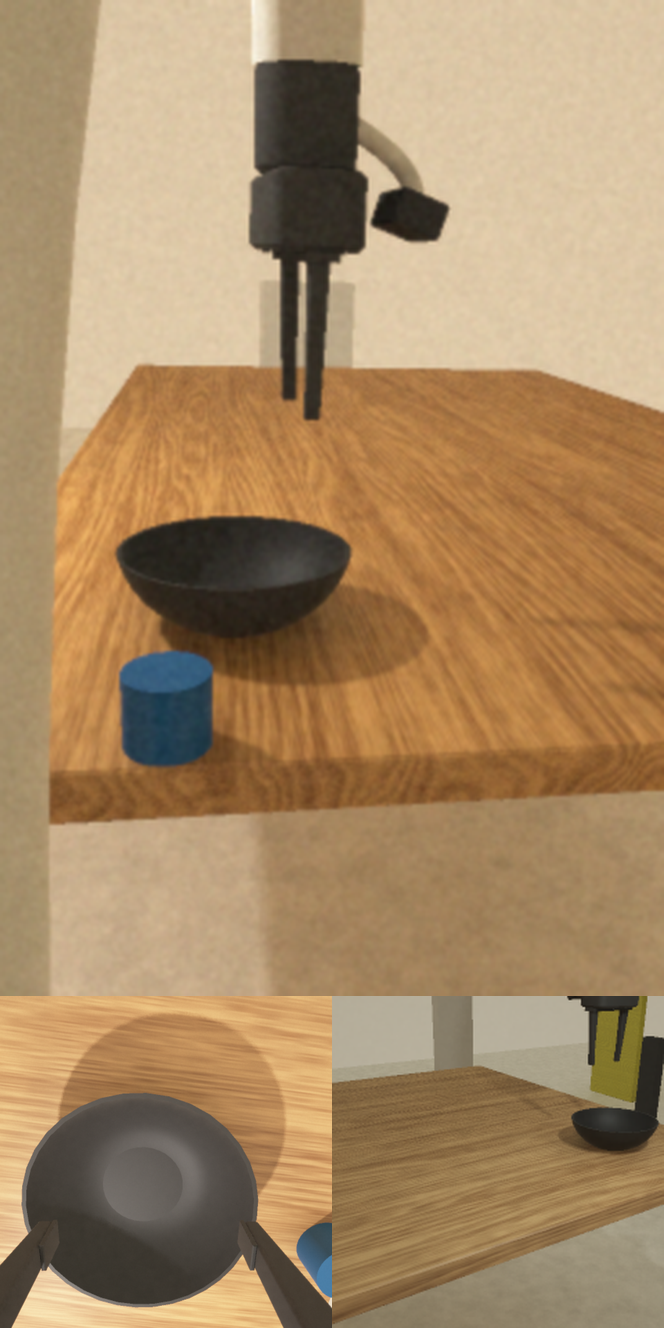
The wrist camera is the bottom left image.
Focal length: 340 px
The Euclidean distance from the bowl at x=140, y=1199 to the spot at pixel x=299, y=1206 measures 13.5 cm.
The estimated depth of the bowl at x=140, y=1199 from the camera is 28.2 cm.
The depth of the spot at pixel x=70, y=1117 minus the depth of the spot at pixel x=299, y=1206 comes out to -8.1 cm.
